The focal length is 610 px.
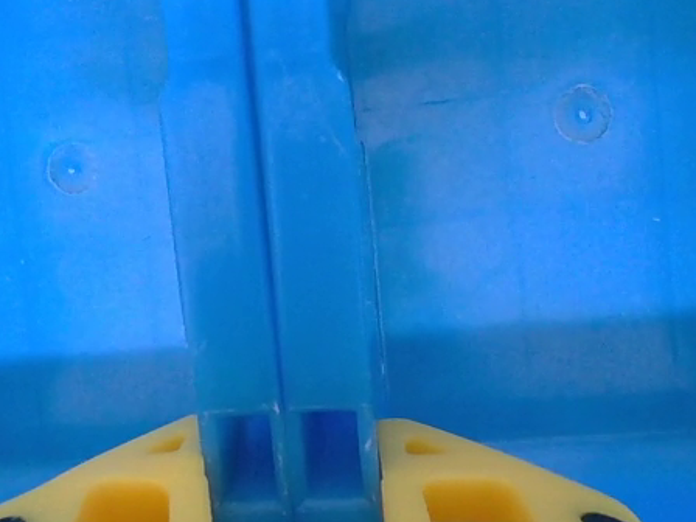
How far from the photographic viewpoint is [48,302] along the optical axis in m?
0.17

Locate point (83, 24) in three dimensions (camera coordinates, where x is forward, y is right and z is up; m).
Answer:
(0.160, -0.074, 0.066)

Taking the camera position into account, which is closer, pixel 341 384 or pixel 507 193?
pixel 341 384

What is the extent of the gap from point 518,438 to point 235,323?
0.11 m

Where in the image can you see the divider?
(275, 235)

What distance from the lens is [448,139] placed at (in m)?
0.16

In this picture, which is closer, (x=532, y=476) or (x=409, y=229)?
(x=532, y=476)

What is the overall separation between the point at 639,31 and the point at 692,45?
1.4 centimetres

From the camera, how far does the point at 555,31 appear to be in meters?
0.16

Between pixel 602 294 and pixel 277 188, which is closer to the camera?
pixel 277 188

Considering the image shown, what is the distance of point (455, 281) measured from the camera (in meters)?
0.17

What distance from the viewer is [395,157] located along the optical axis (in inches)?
6.35

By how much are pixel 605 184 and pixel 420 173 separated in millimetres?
48

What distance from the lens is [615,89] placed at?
0.526 ft

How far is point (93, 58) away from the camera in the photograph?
161 mm

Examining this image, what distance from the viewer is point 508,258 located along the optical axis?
16.6 cm

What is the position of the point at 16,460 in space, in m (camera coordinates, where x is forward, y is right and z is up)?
(0.180, -0.101, -0.061)

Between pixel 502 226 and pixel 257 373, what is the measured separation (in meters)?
0.10
